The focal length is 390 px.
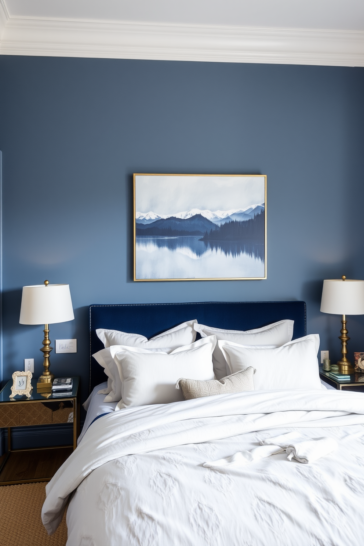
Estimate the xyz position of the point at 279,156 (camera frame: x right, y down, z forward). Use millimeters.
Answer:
(808, -973, 3236)

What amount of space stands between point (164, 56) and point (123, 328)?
84.8 inches

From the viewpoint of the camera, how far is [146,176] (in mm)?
3062

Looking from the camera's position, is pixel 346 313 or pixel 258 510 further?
pixel 346 313

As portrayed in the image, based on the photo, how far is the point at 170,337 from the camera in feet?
9.55

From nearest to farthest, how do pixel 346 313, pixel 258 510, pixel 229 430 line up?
pixel 258 510 < pixel 229 430 < pixel 346 313

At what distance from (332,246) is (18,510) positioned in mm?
2974

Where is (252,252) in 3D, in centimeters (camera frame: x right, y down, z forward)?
(58, -17, 320)

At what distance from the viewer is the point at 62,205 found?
9.95ft

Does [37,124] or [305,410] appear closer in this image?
[305,410]

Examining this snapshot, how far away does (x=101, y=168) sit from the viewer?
3061 mm

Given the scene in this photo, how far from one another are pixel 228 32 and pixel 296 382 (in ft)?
8.73

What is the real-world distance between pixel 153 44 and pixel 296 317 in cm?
243

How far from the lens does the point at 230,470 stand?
1607mm

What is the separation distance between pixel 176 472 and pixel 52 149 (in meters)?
2.47

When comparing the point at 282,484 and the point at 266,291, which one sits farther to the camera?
the point at 266,291

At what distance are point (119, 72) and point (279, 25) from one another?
4.23 feet

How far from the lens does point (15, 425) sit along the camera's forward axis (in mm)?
2611

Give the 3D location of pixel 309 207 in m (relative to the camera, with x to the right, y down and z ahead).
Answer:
(1.07, -0.55, 3.27)

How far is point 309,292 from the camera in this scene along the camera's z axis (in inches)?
130

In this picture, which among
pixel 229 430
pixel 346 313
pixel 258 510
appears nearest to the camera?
pixel 258 510

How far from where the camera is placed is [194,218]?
3121 mm

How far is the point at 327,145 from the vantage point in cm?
329
